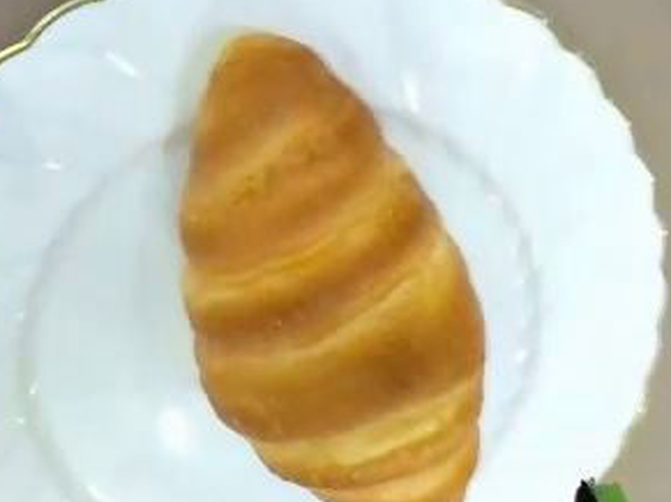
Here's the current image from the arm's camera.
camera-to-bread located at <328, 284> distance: 17.5 cm
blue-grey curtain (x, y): No blue-grey curtain in this image
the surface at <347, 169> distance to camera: 17.4 cm
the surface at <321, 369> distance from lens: 17.7 cm
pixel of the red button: Not in the image
